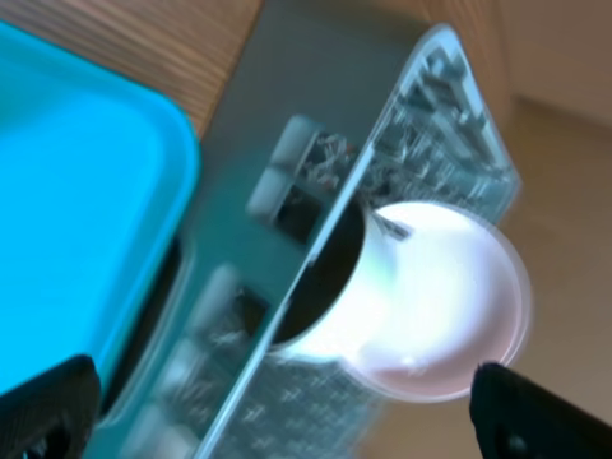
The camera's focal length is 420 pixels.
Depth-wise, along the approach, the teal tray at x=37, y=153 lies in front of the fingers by 0.11 m.
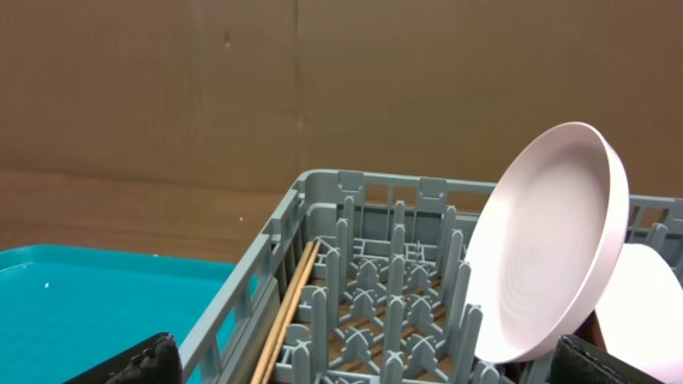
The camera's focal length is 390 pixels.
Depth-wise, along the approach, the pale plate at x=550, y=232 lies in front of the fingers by 0.18 m.
